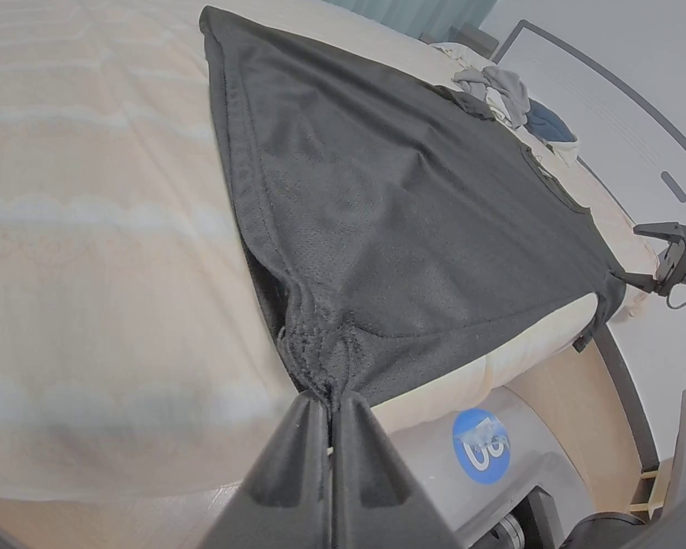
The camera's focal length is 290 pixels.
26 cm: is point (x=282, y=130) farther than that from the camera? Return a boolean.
false

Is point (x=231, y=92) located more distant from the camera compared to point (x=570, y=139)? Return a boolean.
false

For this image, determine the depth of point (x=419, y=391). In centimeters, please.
13.5

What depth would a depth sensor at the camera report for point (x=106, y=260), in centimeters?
8.8

